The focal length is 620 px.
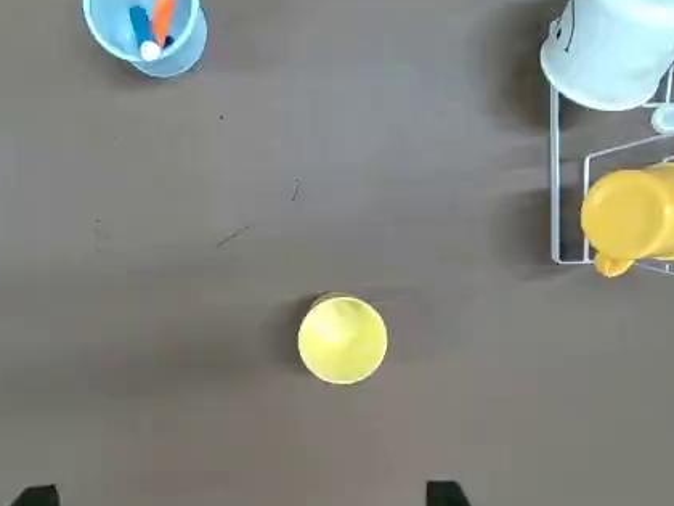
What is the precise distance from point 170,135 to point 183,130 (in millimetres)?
13

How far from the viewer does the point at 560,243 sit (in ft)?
2.019

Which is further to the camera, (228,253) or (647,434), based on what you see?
(647,434)

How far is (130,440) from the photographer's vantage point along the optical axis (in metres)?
0.618

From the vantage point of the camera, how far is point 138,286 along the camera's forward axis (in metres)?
0.598

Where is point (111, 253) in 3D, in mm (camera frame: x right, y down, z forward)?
(-221, 0, 591)

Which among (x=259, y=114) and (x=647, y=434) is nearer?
(x=259, y=114)

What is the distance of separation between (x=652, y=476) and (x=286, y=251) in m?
0.442

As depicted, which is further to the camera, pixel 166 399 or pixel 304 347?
pixel 166 399

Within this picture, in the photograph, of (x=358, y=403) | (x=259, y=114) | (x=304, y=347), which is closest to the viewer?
(x=304, y=347)

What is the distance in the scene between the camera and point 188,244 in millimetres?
596

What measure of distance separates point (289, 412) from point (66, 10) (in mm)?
440

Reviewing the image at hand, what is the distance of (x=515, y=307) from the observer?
24.62 inches

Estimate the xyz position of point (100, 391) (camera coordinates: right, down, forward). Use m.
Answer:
(-0.241, 0.140, 0.609)

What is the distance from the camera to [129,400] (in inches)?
24.11

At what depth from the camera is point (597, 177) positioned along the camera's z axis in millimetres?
609

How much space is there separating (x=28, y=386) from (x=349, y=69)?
446 millimetres

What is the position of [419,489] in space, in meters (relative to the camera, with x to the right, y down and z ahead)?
(0.084, 0.245, 0.646)

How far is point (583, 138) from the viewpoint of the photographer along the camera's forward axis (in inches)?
23.80

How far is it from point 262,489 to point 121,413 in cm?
16.6

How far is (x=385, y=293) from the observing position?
2.018 ft

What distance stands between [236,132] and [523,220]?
28.7 cm

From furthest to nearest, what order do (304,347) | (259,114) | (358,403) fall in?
(358,403) > (259,114) > (304,347)
